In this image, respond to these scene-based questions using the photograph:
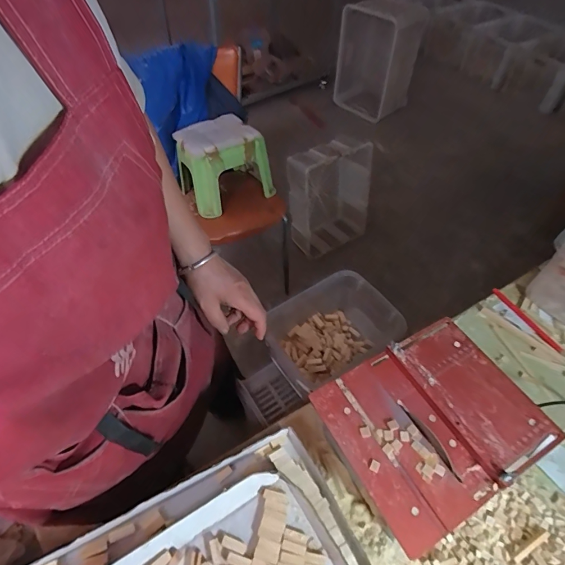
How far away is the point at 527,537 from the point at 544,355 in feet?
0.948

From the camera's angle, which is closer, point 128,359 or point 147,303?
point 147,303

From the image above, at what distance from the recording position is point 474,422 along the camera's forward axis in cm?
46.2

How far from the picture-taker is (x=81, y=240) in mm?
238

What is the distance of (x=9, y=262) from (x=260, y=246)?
1.387 metres

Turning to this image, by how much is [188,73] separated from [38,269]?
3.737ft

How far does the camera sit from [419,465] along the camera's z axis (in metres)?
0.430

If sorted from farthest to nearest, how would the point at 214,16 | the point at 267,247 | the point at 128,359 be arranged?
1. the point at 214,16
2. the point at 267,247
3. the point at 128,359

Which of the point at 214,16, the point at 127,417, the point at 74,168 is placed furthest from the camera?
the point at 214,16

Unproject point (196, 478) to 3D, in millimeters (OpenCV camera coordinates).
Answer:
(-110, 251, 488)

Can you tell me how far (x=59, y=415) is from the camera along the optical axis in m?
0.263

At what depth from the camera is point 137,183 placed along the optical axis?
268 mm

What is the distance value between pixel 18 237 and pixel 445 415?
45.8 centimetres

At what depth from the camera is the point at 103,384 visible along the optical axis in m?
0.307

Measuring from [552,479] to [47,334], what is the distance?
65.7 centimetres

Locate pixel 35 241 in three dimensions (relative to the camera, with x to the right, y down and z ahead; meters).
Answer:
(-0.141, -0.023, 0.217)

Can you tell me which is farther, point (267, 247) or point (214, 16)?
point (214, 16)

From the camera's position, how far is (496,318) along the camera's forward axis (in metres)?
0.686

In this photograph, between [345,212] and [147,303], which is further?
[345,212]

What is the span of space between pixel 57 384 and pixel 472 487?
16.69 inches

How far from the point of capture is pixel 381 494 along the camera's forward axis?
414 millimetres

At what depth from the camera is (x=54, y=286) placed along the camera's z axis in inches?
9.41

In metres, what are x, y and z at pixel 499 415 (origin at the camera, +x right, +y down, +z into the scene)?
(0.265, 0.162, 0.464)
